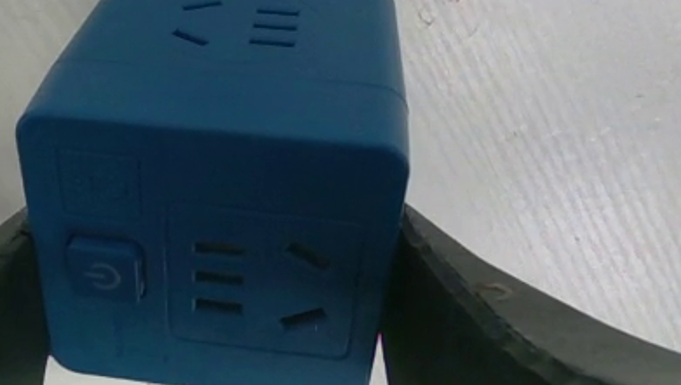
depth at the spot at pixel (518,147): 21.5 cm
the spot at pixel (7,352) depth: 10.2 cm
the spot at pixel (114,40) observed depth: 12.1 cm
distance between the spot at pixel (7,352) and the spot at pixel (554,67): 15.0 cm
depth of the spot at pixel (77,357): 13.4 cm
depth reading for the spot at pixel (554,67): 19.9 cm
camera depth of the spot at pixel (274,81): 11.7 cm
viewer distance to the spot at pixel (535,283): 24.4 cm
